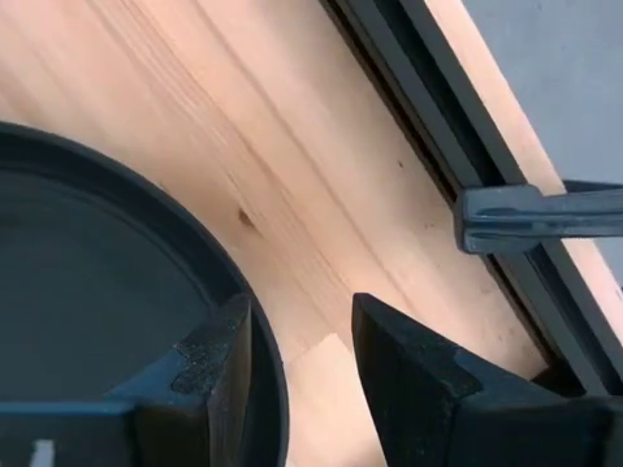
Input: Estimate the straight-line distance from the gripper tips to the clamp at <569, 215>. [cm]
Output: 8.9 cm
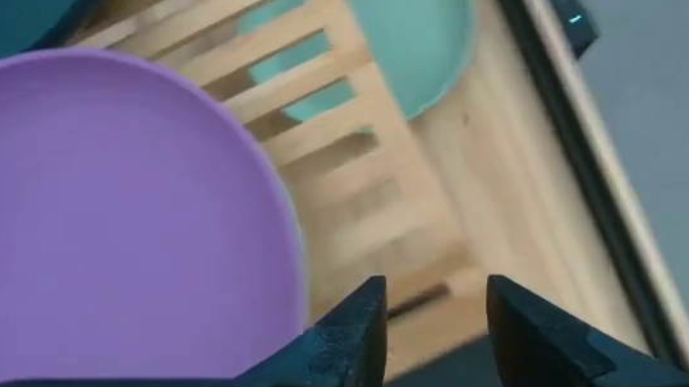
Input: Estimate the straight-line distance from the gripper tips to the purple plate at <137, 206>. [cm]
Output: 15.0 cm
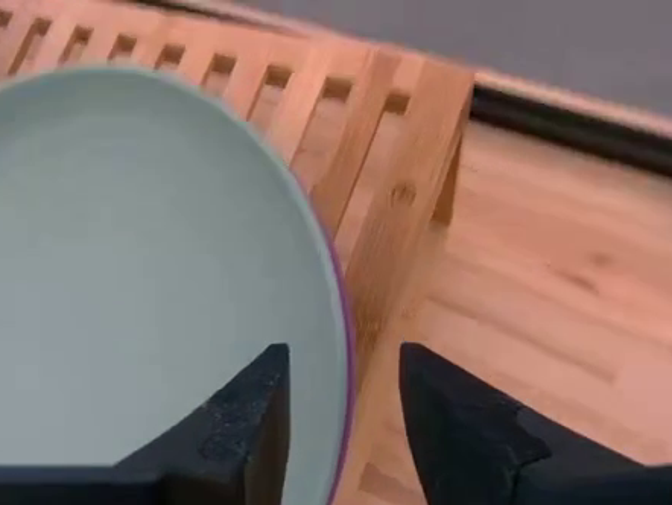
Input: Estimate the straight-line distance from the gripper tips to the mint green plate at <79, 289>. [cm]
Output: 11.5 cm
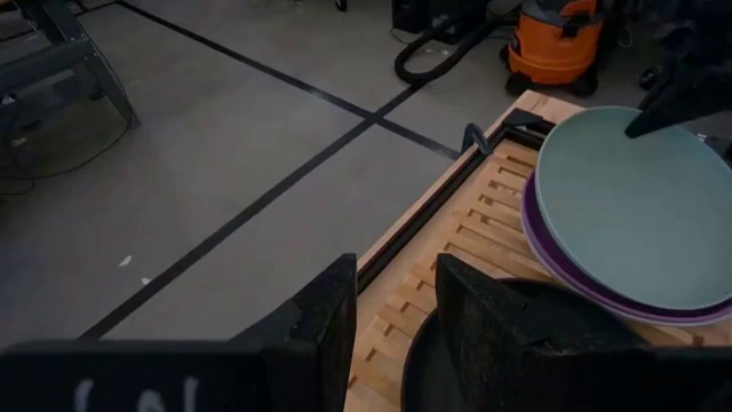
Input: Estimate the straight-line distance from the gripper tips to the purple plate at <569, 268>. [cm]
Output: 26.8 cm
